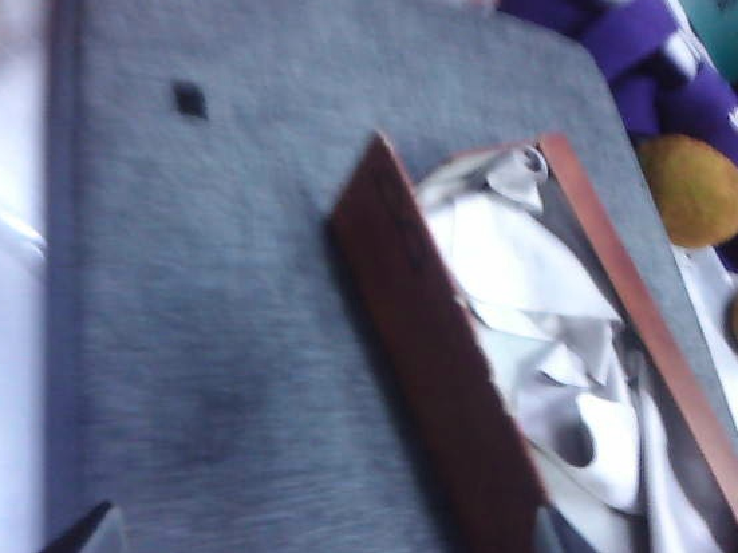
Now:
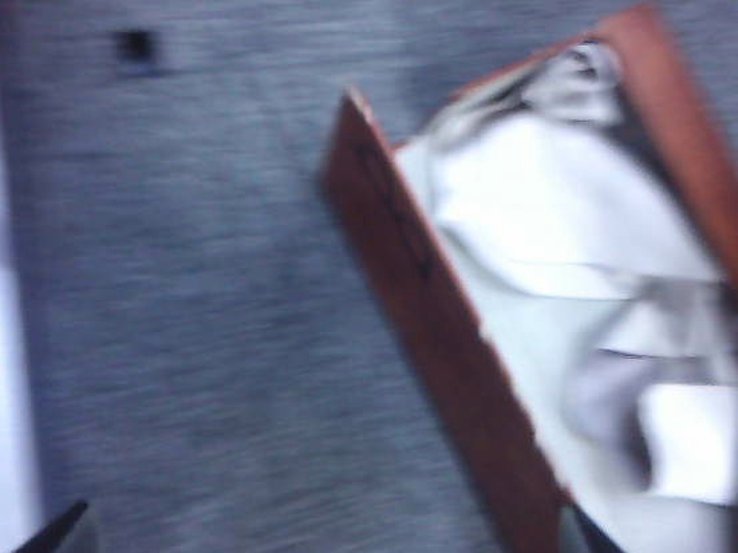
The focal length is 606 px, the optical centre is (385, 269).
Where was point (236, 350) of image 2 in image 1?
[243, 337]
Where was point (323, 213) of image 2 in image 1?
[320, 243]
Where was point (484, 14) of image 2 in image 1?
[441, 129]
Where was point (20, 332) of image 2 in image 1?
[61, 290]
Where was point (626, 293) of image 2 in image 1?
[550, 337]
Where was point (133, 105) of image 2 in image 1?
[181, 134]
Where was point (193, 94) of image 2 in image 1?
[228, 136]
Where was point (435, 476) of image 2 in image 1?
[399, 473]
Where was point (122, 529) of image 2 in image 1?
[127, 480]
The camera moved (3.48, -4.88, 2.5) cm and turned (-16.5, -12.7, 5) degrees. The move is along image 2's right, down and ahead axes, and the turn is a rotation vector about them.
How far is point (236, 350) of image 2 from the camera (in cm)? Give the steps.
Same point in image 1: (243, 337)
Lens distortion: small
Corrected for the turn = (243, 337) rotated by (16.5, 12.7, -5) degrees = (379, 167)
Shift in y = 167 − 350 = -183 px
Pixels from centre = 167 − 269 = -102 px
Depth = (focal length × move down − pixels from centre × move ahead) / shift = (606 × (-4.88) − (-102) × 2.5) / (-183) = (-2957.28 − (-255)) / (-183) = -2702.28 / (-183) = 14.8 cm
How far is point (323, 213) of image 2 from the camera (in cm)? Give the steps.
Same point in image 1: (320, 243)
Lens distortion: small
Corrected for the turn = (320, 243) rotated by (16.5, 12.7, -5) degrees = (446, 60)
Shift in y = 60 − 213 = -153 px
Pixels from centre = 60 − 269 = -209 px
Depth = (focal length × move down − pixels from centre × move ahead) / shift = (606 × (-4.88) − (-209) × 2.5) / (-153) = (-2957.28 − (-522.5)) / (-153) = -2434.78 / (-153) = 15.9 cm
